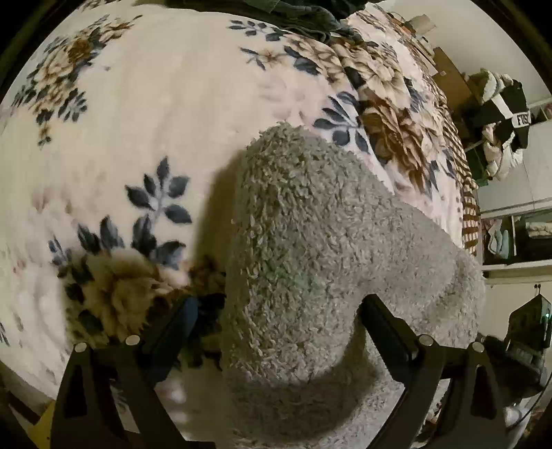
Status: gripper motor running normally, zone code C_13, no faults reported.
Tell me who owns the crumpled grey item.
I can't tell from the photo who owns it.

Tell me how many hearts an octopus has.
An octopus has three hearts.

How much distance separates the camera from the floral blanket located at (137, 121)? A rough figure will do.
5 in

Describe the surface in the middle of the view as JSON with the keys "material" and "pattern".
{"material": "fabric", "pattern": "floral"}

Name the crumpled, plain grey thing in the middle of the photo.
A piece of cloth

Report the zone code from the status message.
C_13

